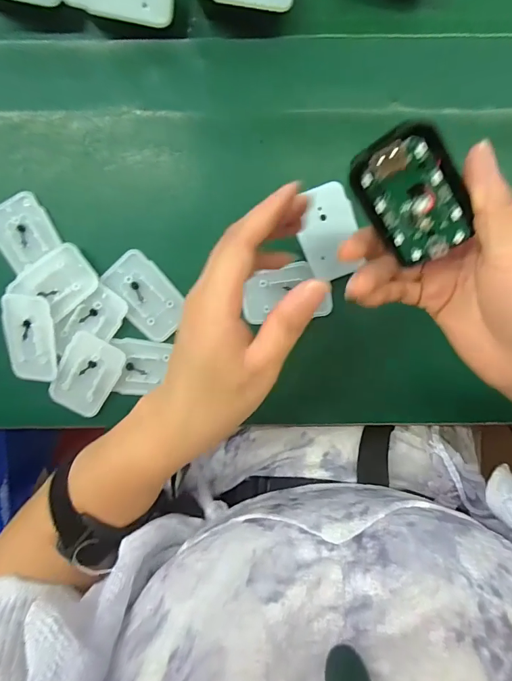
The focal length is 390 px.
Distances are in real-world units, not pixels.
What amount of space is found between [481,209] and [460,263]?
44mm

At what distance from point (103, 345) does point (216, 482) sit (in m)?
0.143

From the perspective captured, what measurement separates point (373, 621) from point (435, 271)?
0.176 metres

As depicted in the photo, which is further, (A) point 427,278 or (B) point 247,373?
(A) point 427,278

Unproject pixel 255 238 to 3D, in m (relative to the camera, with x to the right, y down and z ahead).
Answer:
(0.000, -0.053, 0.197)

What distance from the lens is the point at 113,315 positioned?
312 mm

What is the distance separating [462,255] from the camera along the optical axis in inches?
8.38

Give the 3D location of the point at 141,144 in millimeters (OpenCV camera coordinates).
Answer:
(-86, -148, 289)

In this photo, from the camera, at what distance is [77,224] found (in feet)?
0.995

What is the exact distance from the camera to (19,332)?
1.027ft

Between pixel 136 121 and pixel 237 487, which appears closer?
pixel 136 121

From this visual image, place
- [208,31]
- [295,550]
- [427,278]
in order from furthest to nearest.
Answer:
[208,31] → [427,278] → [295,550]

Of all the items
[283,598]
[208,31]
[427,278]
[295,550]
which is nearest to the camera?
[283,598]

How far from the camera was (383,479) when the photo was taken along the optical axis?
0.291 metres

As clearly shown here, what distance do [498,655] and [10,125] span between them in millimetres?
409

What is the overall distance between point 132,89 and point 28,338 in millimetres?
203

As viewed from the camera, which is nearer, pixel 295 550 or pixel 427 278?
pixel 295 550

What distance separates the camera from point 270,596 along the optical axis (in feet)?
0.594

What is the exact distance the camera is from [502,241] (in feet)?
0.577

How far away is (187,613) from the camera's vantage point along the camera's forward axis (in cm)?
19.0

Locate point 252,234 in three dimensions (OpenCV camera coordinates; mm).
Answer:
(-2, -54, 196)

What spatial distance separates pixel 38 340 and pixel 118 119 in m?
0.177

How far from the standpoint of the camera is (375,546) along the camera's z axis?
19.4 cm
